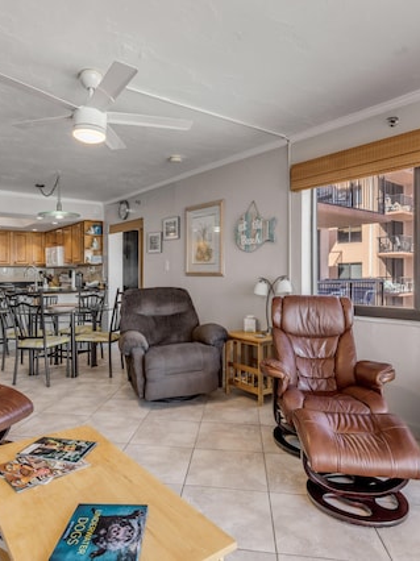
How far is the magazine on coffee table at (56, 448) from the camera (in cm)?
169.1
